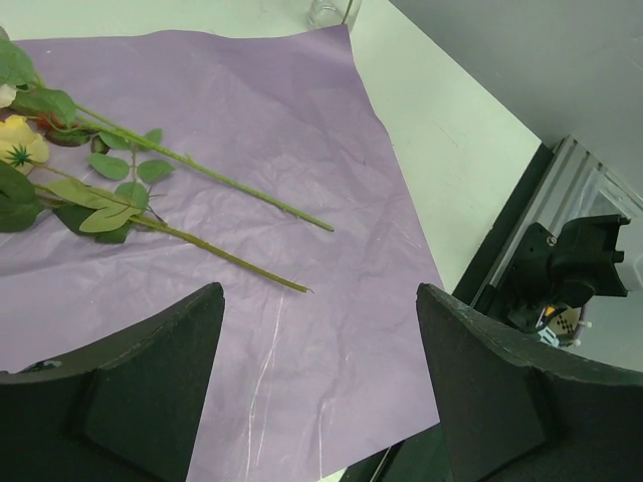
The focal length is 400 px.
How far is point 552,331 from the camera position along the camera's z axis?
535mm

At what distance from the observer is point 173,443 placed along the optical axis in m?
0.101

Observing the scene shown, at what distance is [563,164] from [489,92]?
0.554ft

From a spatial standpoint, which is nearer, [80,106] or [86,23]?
[80,106]

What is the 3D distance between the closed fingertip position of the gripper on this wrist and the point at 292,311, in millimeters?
288

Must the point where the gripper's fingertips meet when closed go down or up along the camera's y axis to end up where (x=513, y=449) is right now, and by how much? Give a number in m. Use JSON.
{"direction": "down", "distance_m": 0.022}

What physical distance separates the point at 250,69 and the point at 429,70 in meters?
0.285

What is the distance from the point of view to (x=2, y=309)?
1.132 ft

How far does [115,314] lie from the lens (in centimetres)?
37.3

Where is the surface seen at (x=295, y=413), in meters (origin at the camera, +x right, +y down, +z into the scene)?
(-0.029, 0.169, 0.400)

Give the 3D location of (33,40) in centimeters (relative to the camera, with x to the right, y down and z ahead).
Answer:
(-31.8, -22.6, 42.8)

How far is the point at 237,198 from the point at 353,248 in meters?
0.147

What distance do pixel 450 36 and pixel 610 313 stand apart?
20.07 inches

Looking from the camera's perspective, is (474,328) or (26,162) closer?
(474,328)

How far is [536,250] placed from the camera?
55.7 cm

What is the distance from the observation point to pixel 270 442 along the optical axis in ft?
1.262

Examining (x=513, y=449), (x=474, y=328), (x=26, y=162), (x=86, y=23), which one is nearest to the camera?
(x=513, y=449)

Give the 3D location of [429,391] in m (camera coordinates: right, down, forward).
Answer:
(0.120, 0.164, 0.449)

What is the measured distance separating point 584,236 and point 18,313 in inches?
22.30

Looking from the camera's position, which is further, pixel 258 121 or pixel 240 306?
pixel 258 121

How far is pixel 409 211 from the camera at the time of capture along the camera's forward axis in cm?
51.2

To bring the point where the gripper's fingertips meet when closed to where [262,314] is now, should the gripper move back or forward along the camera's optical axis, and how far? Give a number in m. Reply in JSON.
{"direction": "forward", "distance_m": 0.270}

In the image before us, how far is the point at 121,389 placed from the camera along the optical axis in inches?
2.96

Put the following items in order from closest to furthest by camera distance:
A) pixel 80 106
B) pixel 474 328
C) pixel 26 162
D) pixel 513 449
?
1. pixel 513 449
2. pixel 474 328
3. pixel 26 162
4. pixel 80 106

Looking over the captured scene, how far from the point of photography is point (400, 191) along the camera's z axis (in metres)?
0.517

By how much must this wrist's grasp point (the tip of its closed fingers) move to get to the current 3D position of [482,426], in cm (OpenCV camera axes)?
(3.8, 2.4, -6.0)

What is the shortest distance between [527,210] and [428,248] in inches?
7.83
